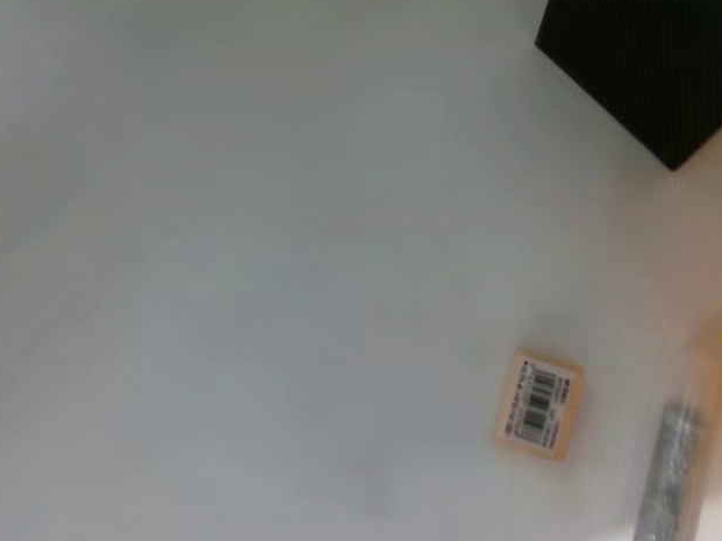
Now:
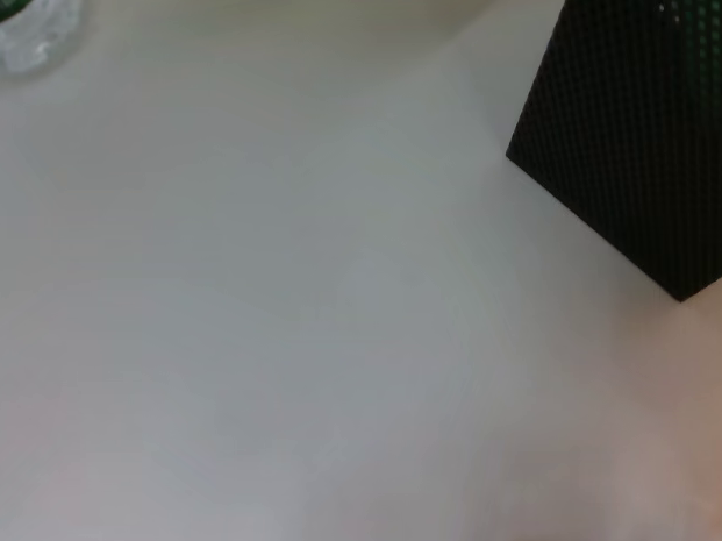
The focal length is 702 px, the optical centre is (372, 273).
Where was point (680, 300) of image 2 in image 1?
[673, 169]
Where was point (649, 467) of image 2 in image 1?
[632, 301]
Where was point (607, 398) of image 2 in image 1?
[603, 247]
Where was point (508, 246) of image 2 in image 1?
[531, 122]
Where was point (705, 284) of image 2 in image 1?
[690, 153]
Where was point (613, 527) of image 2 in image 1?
[598, 345]
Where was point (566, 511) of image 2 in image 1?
[562, 331]
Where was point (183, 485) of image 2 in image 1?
[263, 299]
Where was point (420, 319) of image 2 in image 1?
[453, 180]
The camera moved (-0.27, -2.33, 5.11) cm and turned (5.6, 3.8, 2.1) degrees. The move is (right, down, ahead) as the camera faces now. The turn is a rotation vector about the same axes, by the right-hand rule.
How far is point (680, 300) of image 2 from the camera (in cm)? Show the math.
Match in image 1: (673, 169)
Lens distortion: small
Without the rotation = (673, 169) rotated by (-5.6, -3.8, -2.1) degrees = (614, 230)
Disparity in y = 230 − 300 = -70 px
Pixels from centre = 230 − 273 = -43 px
Depth = (focal length × move down − pixels from centre × move ahead) / disparity = (702 × (-2.33) − (-43) × 5.11) / (-70) = (-1635.66 − (-219.73)) / (-70) = -1415.93 / (-70) = 20.2 cm
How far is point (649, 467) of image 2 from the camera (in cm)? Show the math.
Match in image 1: (632, 301)
Lens distortion: small
Without the rotation = (632, 301) rotated by (-5.6, -3.8, -2.1) degrees = (584, 360)
Disparity in y = 360 − 467 = -107 px
Pixels from centre = 360 − 273 = 87 px
Depth = (focal length × move down − pixels from centre × move ahead) / disparity = (702 × (-2.33) − 87 × 5.11) / (-107) = (-1635.66 − 444.57) / (-107) = -2080.23 / (-107) = 19.4 cm
